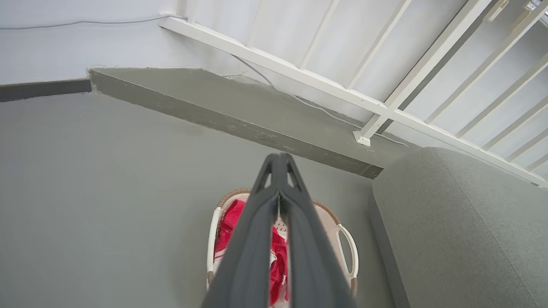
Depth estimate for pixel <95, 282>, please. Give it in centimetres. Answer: It's 36.9 centimetres away.
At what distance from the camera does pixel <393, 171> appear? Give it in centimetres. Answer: The depth is 63.9 centimetres.
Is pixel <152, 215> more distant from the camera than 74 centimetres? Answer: no
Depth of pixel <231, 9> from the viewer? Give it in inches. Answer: Estimated at 29.3 inches.
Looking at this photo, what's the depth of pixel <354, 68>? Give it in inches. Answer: Depth: 38.6 inches.
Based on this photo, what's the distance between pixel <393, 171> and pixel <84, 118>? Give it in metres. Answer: ~0.895 metres
